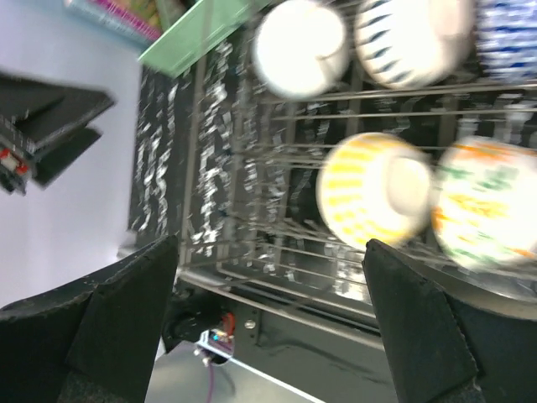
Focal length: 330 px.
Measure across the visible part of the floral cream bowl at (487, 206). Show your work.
Actual size ≈ 11.0 cm
Opposite edges: (484, 138), (484, 269)
Size in the image = 269 - 138 = 131 px
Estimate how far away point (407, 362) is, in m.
0.104
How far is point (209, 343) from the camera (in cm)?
59.8
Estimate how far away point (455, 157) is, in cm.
27.0
